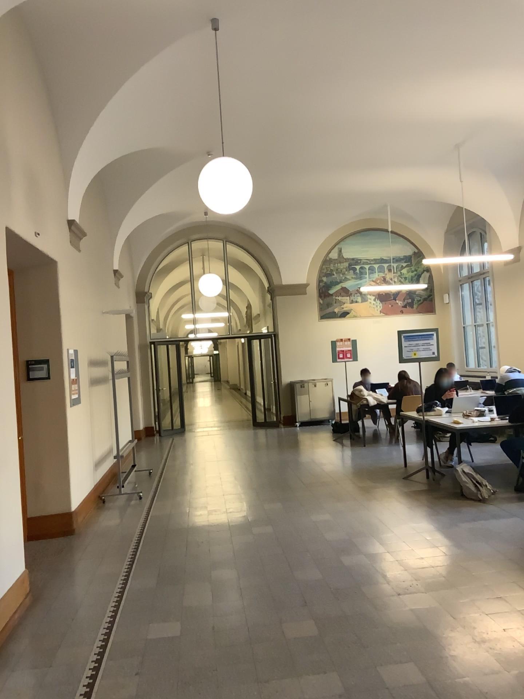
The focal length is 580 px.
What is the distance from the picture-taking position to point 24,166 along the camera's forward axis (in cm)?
459

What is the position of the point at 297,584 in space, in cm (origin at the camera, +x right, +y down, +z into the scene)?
(25, 166, 398)

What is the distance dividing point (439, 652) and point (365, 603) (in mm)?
664

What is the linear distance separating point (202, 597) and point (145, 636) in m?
0.56

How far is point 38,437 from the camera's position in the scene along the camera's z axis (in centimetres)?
489

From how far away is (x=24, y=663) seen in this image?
3.16m

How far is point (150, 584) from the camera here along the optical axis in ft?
13.6

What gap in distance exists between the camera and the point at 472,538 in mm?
4695

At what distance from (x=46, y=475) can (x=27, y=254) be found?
188cm

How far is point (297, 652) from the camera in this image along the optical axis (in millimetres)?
3094

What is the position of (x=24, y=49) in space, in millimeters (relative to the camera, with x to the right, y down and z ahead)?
(-1990, -2464, 4895)

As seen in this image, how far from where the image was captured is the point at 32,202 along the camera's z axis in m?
4.75

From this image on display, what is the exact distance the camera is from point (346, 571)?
416 cm

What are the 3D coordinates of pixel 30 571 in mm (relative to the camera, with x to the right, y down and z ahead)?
(-1774, 1758, 4469)

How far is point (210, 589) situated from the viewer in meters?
3.99
